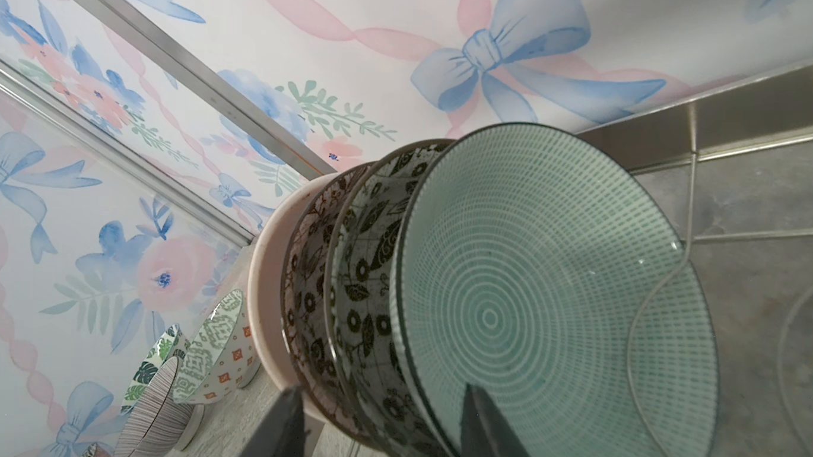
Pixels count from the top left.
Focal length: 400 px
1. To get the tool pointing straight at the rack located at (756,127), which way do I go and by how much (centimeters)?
right: 16.0, up: 3.1
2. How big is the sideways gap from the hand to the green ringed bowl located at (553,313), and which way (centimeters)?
right: 6.3
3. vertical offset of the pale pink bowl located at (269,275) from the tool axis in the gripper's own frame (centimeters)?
down: 3.2
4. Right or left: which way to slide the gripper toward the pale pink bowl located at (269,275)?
left
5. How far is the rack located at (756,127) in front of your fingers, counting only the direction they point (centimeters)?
9.6
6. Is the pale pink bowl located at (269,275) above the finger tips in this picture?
yes
